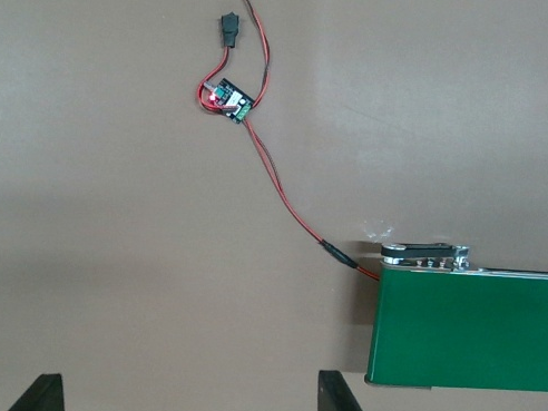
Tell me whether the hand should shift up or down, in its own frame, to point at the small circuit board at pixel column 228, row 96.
up

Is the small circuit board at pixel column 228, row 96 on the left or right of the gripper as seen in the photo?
right

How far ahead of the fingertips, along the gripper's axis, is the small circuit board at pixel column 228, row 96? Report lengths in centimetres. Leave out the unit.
38.7

